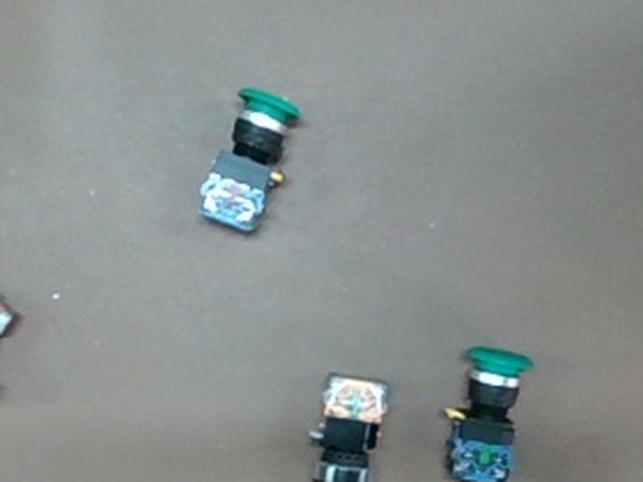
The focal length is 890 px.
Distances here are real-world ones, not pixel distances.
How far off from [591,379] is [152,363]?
26.4 centimetres

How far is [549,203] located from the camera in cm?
54.1

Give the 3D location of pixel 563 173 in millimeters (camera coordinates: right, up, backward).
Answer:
(143, 39, -542)

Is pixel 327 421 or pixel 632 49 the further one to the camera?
pixel 632 49

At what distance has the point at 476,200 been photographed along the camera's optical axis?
540 mm

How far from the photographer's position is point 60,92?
0.54 m

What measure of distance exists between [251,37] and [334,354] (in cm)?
19.4

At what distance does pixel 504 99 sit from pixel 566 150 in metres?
0.05

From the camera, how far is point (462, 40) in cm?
54.5

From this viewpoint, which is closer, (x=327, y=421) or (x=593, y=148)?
(x=327, y=421)

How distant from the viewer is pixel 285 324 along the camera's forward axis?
1.744ft

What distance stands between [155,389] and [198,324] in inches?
1.85

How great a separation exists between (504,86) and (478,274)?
0.11 meters

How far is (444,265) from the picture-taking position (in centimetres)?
53.7

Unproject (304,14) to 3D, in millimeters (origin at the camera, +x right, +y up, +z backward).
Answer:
(-11, 132, -543)

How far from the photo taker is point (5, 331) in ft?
1.72

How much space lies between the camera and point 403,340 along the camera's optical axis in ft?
1.75

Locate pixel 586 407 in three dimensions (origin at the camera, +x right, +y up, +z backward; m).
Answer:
(0.159, -0.100, -0.534)

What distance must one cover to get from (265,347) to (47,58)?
216 millimetres

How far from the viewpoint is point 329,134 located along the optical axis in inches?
21.24
